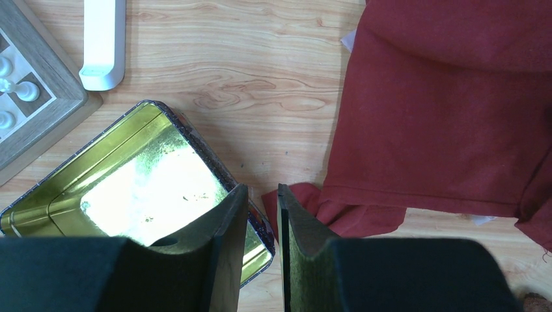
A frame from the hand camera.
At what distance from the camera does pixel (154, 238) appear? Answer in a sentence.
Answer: Pixel (154, 238) has a depth from the camera of 27.8 centimetres.
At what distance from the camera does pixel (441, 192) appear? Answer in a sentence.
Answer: Pixel (441, 192) has a depth from the camera of 20.5 centimetres.
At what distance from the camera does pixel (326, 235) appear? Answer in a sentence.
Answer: Pixel (326, 235) has a depth from the camera of 7.9 centimetres.
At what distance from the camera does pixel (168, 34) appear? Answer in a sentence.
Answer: Pixel (168, 34) has a depth from the camera of 27.9 centimetres.
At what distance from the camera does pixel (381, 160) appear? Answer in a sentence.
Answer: Pixel (381, 160) has a depth from the camera of 22.1 centimetres.
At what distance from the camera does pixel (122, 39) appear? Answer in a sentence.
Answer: Pixel (122, 39) has a depth from the camera of 27.1 centimetres.
